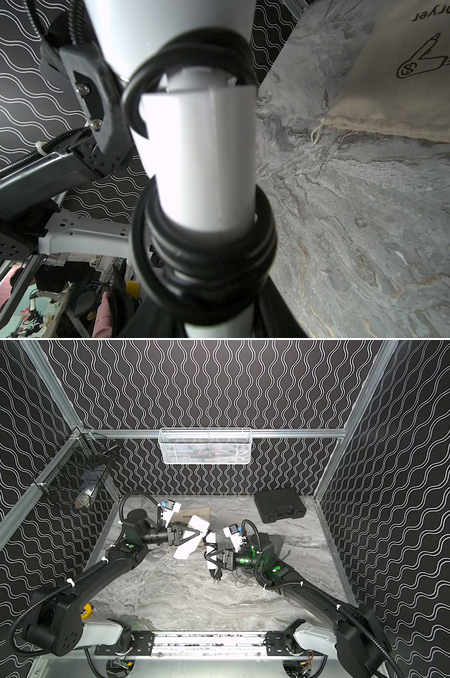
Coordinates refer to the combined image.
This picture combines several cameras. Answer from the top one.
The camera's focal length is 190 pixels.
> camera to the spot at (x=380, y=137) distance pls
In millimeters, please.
approx. 285 millimeters
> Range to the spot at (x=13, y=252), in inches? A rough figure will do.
approx. 11 inches
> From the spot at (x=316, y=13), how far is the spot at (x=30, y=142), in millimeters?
approx. 884 millimeters
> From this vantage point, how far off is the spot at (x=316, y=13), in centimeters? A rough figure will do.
approx. 55 centimeters
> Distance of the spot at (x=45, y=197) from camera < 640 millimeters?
yes
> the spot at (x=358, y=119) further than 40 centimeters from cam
no
